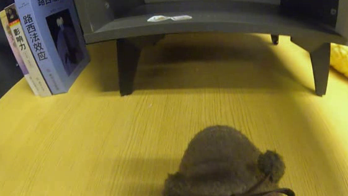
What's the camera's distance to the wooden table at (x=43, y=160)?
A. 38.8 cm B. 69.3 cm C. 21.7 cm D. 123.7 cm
C
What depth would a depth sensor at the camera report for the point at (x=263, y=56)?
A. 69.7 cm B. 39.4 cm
B
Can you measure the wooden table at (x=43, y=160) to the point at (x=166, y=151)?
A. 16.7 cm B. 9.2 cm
A
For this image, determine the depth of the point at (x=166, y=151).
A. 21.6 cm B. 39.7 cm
A
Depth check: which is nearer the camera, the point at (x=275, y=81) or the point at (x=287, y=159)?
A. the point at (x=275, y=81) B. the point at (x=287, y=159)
B
